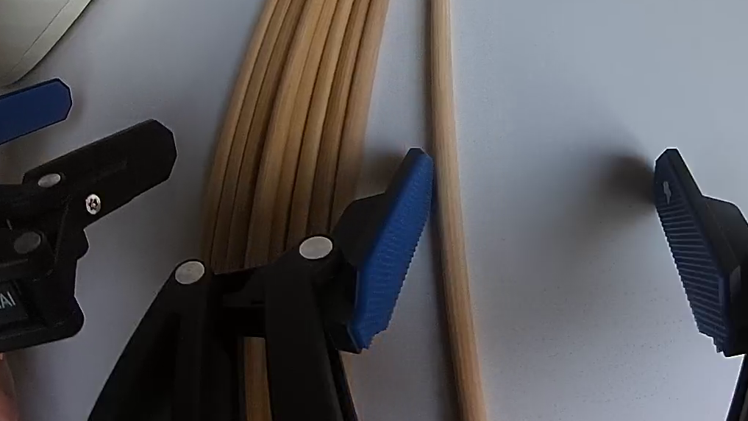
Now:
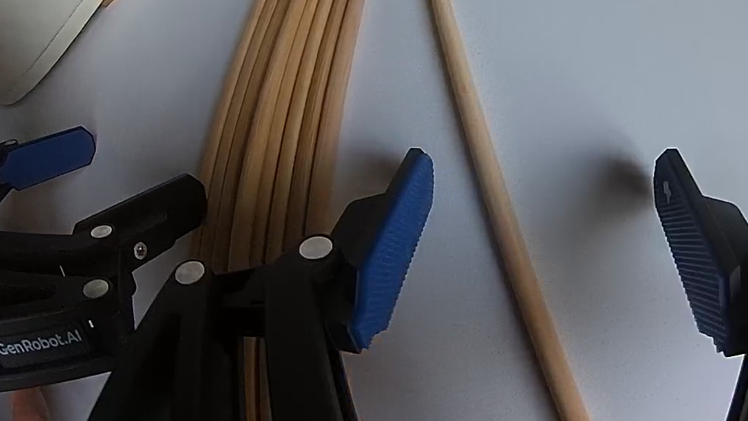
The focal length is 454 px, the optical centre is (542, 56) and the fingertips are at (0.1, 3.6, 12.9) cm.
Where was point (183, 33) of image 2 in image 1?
[192, 17]
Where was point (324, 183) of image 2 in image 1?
[349, 179]
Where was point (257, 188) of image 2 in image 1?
[276, 185]
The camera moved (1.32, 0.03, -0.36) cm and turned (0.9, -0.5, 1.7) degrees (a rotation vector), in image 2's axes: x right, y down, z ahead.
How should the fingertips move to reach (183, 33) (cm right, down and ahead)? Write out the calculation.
Match in image 1: (192, 17)
Lens distortion: too large to triangulate
Depth by eye ≈ 16.4 cm
Right of the camera ≈ -16.9 cm
Down from the camera ≈ -1.1 cm
From the fingertips = (right, down, depth) - fingertips = (-16.9, -1.1, 16.4) - (0.1, 3.6, 12.9) = (-17.0, -4.7, 3.5) cm
Between the fingers? no
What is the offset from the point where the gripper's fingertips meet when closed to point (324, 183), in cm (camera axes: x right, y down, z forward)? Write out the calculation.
Match in image 1: (349, 179)
Lens distortion: too large to triangulate
Depth by eye ≈ 12.3 cm
Right of the camera ≈ -6.6 cm
Down from the camera ≈ 3.9 cm
From the fingertips = (right, down, depth) - fingertips = (-6.6, 3.9, 12.3) - (0.1, 3.6, 12.9) = (-6.7, 0.3, -0.6) cm
Between the fingers? no
